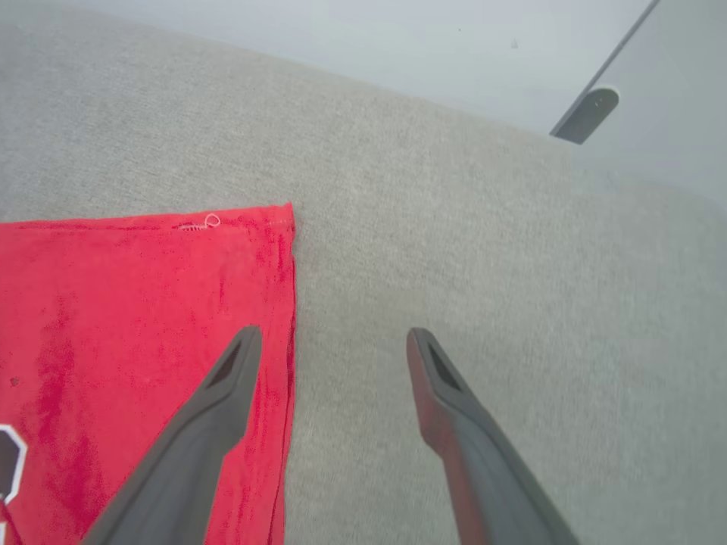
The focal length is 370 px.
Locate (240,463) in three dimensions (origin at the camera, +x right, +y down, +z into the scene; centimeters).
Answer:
(-6.9, 10.8, 20.4)

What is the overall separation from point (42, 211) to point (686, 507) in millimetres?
472

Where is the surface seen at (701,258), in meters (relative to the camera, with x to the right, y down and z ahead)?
(0.277, -0.012, 0.327)

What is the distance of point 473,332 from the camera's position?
25.7cm

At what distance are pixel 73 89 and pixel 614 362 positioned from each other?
465 mm

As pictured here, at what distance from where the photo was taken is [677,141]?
1.794 feet

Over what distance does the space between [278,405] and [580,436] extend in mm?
190

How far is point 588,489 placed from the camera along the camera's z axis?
9.36 inches

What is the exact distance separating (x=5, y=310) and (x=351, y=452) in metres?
0.228

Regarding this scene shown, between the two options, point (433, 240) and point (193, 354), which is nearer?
point (193, 354)

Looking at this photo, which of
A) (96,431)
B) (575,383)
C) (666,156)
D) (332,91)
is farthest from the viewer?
(666,156)

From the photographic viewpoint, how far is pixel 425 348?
101 mm

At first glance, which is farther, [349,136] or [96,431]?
[349,136]

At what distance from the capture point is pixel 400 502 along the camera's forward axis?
0.713ft

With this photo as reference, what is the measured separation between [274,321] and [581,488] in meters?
0.214

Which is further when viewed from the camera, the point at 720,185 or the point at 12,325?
the point at 720,185

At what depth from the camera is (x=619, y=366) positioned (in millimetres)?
271

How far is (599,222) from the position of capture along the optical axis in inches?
12.50

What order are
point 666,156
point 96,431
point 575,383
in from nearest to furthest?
1. point 96,431
2. point 575,383
3. point 666,156

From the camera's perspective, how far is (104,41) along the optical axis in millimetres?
317

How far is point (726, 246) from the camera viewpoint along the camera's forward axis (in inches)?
13.45

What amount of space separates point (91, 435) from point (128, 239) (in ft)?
0.405

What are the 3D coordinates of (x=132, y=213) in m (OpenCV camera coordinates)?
(-0.163, -0.042, 0.249)
